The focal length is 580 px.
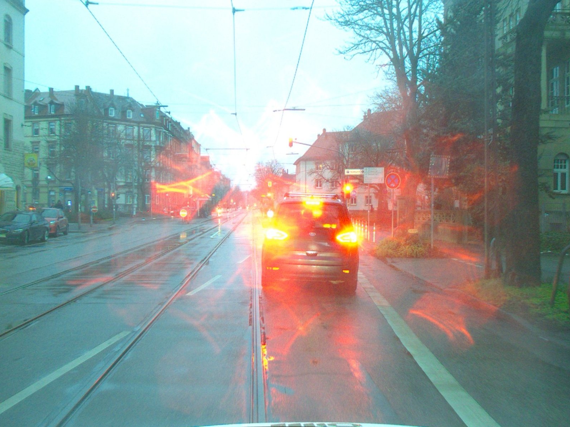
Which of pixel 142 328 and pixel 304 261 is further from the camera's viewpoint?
pixel 304 261

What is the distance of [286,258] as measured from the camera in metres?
10.3

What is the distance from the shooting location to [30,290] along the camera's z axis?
10.9m

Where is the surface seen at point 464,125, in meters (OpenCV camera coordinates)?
(7.27, -3.42, 23.30)

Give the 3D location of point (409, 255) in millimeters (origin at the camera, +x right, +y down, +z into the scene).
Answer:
(4137, 1332, 19156)

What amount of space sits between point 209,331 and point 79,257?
1279cm

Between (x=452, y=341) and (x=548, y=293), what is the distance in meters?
3.52

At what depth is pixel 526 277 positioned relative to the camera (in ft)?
34.0

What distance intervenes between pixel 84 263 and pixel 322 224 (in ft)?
27.8

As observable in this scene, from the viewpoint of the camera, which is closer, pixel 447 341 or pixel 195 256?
pixel 447 341

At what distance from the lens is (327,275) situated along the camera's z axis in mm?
10306

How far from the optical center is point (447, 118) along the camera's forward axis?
2601 centimetres

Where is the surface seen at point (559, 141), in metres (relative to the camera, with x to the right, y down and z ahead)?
(12.66, -3.16, 26.47)

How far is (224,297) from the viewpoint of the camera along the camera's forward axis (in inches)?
396

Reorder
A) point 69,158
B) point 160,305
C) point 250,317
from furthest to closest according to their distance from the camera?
point 69,158 > point 160,305 > point 250,317

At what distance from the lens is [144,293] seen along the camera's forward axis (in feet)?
33.7

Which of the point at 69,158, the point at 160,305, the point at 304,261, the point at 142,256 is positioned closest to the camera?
the point at 160,305

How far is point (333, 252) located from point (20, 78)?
39005 millimetres

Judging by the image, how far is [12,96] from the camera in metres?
40.8

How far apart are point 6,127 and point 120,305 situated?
36.5m

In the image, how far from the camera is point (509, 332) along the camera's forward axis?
786cm

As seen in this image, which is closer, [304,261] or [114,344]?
[114,344]

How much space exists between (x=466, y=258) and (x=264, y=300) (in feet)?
32.9
